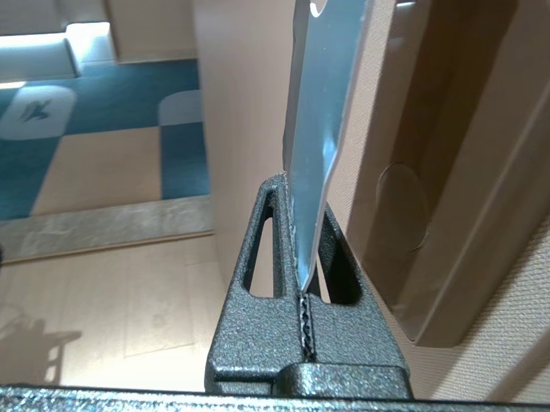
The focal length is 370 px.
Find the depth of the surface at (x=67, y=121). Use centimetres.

209 cm.

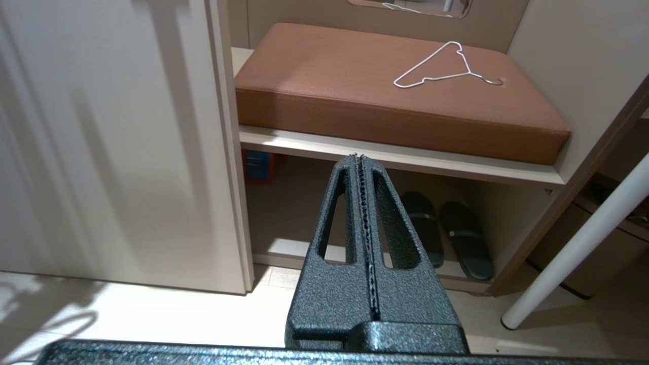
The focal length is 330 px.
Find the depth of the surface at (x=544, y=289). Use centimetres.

74 cm.

